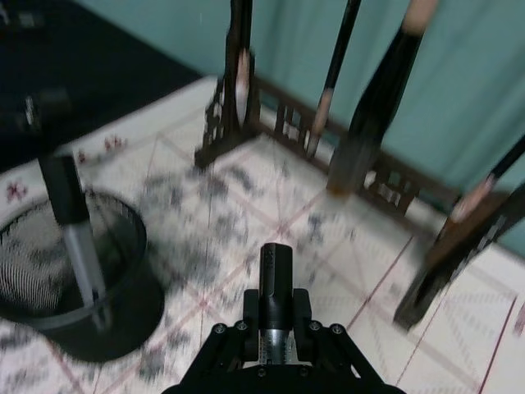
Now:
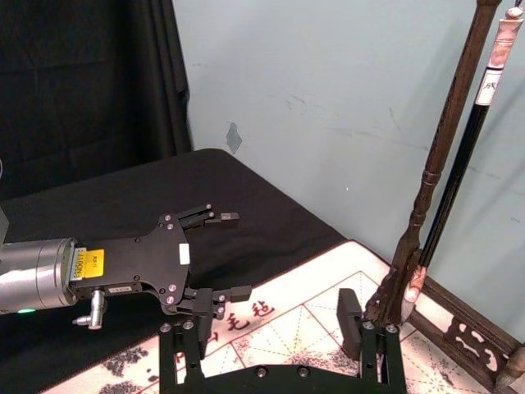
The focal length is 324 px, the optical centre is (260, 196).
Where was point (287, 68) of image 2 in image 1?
out of view
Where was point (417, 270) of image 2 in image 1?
[240, 57]
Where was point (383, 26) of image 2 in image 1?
out of view
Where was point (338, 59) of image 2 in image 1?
out of view
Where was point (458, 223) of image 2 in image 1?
[296, 30]
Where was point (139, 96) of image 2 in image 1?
out of view
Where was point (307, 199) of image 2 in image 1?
[164, 41]
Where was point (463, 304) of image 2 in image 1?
[285, 88]
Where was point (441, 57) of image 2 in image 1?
out of view
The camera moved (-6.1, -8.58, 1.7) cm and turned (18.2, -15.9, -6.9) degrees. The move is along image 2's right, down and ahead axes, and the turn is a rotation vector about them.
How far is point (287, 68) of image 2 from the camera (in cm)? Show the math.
In image 1: out of view, so can't triangulate
Estimated depth ≈ 53.2 cm
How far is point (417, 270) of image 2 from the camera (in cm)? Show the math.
In image 1: (240, 57)
Lens distortion: small
With the camera's turn undone = (240, 57) rotated by (-18.2, 15.9, 6.9) degrees = (340, 170)
Shift in y = 170 − 270 = -100 px
Pixels from centre = 170 − 196 = -26 px
Depth = (focal length × move down − pixels from centre × move ahead) / shift = (324 × (-8.58) − (-26) × 1.7) / (-100) = (-2779.92 − (-44.2)) / (-100) = -2735.72 / (-100) = 27.4 cm
